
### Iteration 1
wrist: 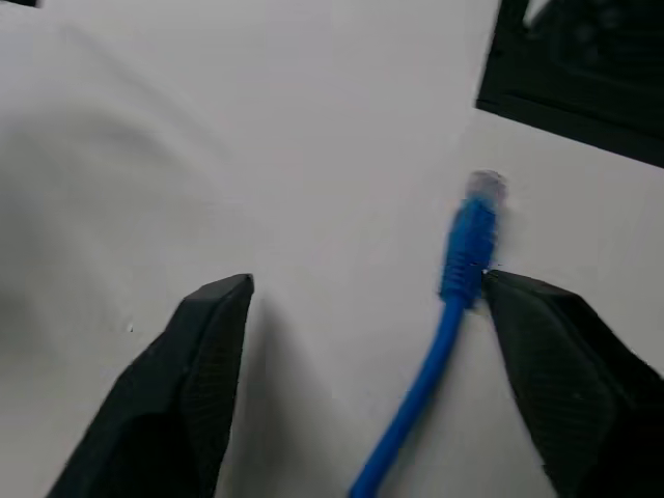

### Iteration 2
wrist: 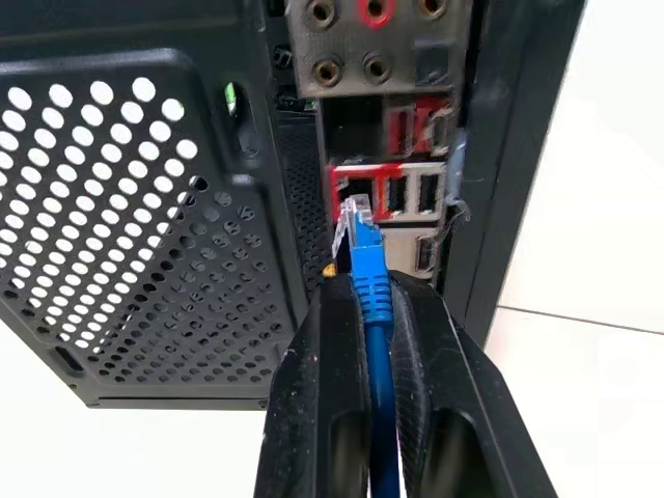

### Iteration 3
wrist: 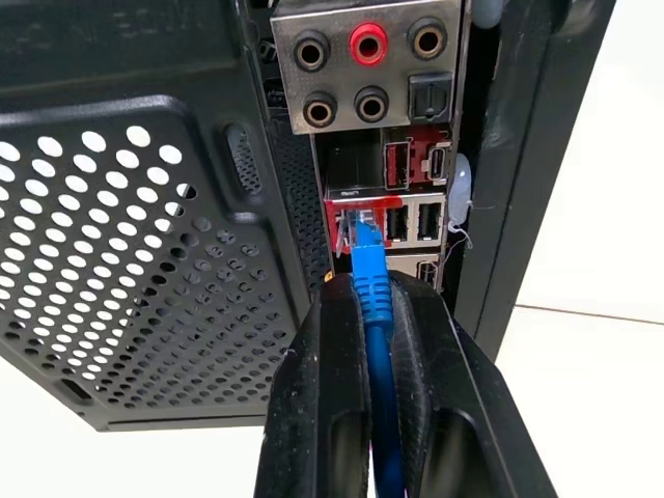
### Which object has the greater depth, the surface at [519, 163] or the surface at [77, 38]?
The surface at [519, 163] is further.

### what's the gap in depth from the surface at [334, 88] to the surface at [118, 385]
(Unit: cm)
Around 8.3 cm deeper.

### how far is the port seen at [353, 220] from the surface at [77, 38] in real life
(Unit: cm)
Somewhere around 7.6 cm.

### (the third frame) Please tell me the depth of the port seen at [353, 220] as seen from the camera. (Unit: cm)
It's 11.6 cm away.

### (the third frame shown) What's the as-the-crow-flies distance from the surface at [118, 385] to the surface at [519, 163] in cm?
roughly 17.7 cm

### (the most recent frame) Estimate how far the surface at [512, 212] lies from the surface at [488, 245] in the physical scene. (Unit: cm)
About 1.3 cm apart.

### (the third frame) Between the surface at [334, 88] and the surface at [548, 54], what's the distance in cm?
4.7 cm

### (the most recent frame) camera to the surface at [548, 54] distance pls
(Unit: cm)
Looks like 8.7 cm.

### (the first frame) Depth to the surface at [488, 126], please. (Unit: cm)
The surface at [488, 126] sits about 16.4 cm away.

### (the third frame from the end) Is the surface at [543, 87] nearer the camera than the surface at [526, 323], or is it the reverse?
The surface at [526, 323] is the nearer one.

